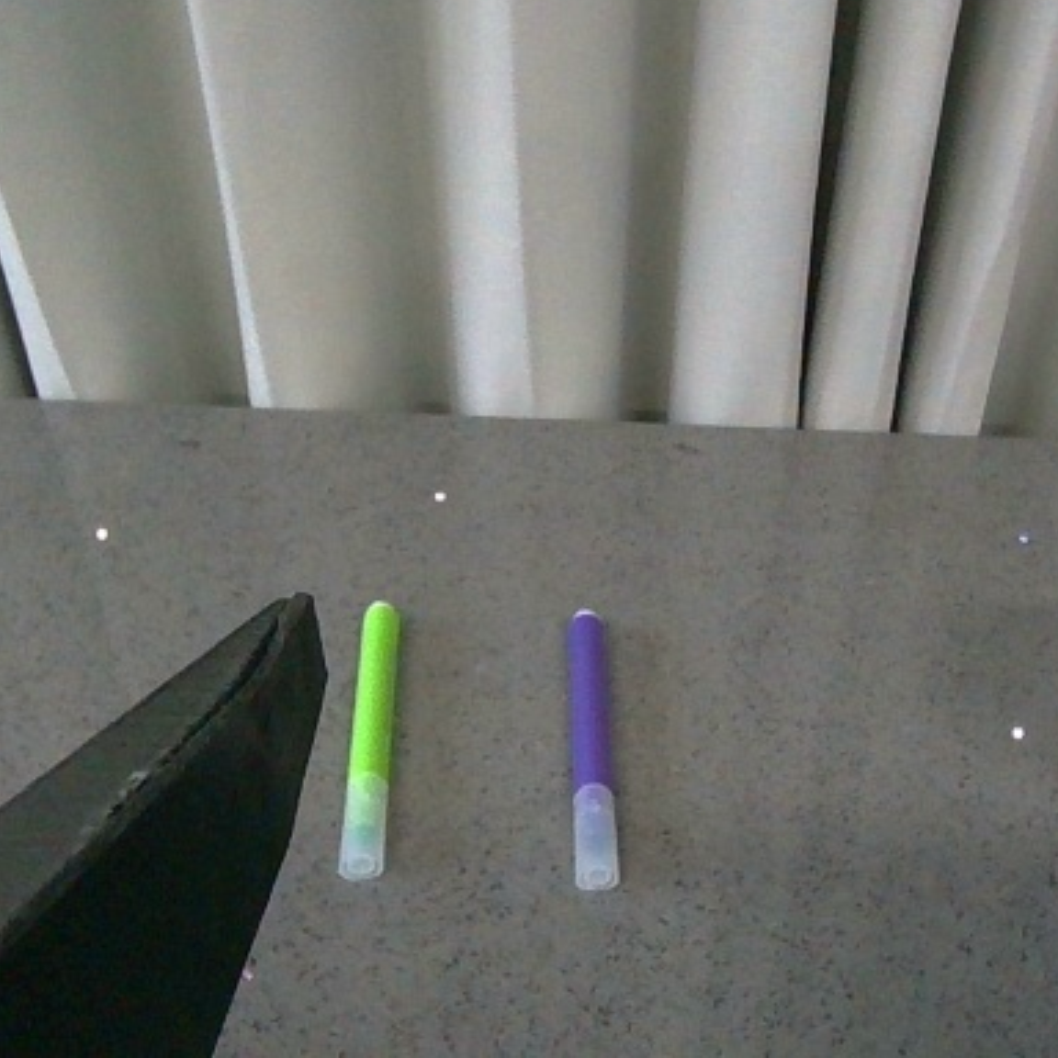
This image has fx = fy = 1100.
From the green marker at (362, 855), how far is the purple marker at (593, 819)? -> 8 cm
